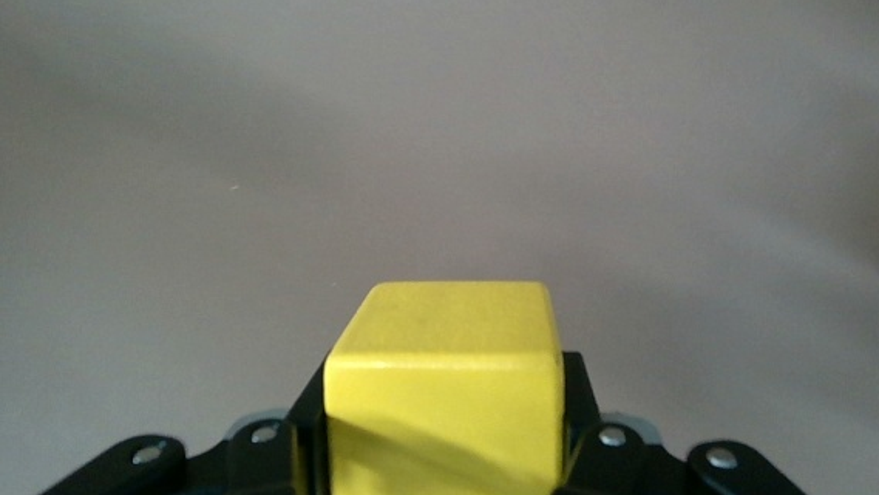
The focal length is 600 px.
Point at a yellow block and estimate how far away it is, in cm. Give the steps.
Pixel: (444, 372)
Edge pixels: (326, 409), (563, 409)
Apparent size = 563 - 326 = 237 px
Real size: about 5.0 cm
Depth = focal length * real size / apparent size = 600 * 5.0 / 237 = 12.7 cm
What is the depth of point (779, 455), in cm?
41.4
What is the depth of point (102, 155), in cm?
38.9
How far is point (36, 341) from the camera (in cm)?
42.2
